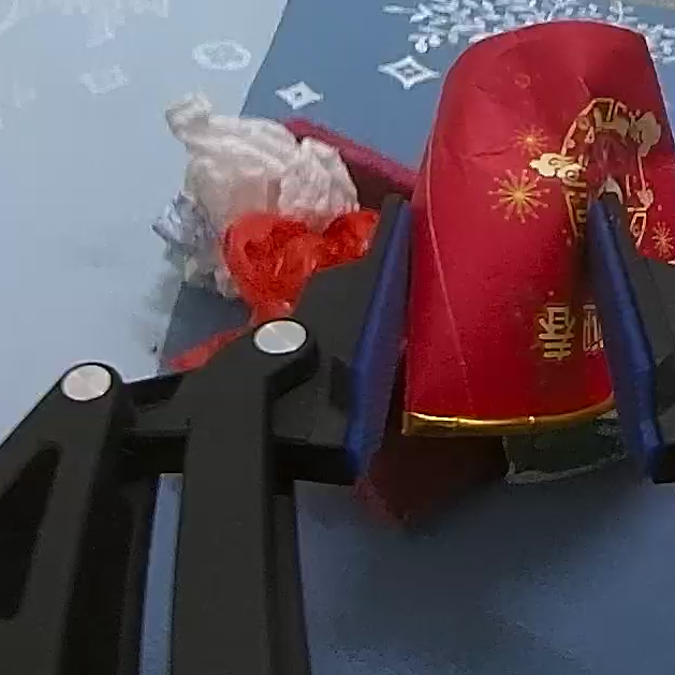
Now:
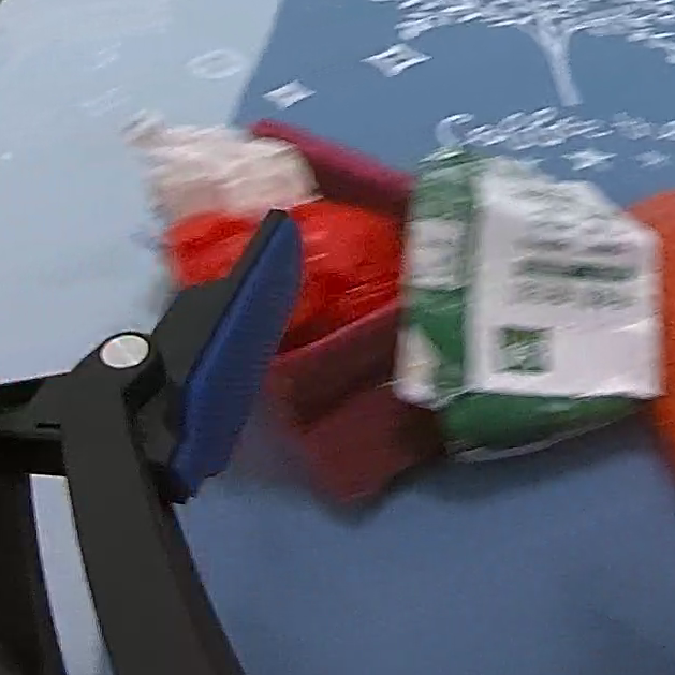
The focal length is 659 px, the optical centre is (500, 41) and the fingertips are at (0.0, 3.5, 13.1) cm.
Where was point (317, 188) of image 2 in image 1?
[356, 196]
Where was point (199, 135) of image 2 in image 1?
[244, 128]
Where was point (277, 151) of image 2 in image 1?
[327, 153]
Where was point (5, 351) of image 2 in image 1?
[26, 337]
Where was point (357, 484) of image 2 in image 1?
[408, 506]
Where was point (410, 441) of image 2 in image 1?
[460, 461]
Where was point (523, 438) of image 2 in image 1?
[570, 461]
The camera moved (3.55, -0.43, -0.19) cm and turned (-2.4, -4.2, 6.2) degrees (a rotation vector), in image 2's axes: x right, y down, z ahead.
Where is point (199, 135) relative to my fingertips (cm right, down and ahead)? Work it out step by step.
Same point in image 1: (244, 128)
Lens distortion: too large to triangulate
Depth by eye: about 18.0 cm
Right of the camera: about -9.0 cm
Down from the camera: about 2.8 cm
Offset = (right, down, depth) - fingertips = (-9.0, 2.8, 18.0) - (0.0, 3.5, 13.1) = (-9.0, -0.7, 4.9) cm
Is that point where the fingertips would close? no
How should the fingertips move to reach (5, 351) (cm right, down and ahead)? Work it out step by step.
Same point in image 1: (26, 337)
Lens distortion: too large to triangulate
Depth by eye: about 16.3 cm
Right of the camera: about -17.4 cm
Down from the camera: about 10.9 cm
Offset = (right, down, depth) - fingertips = (-17.4, 10.9, 16.3) - (0.0, 3.5, 13.1) = (-17.4, 7.4, 3.2) cm
Is that point where the fingertips would close? no
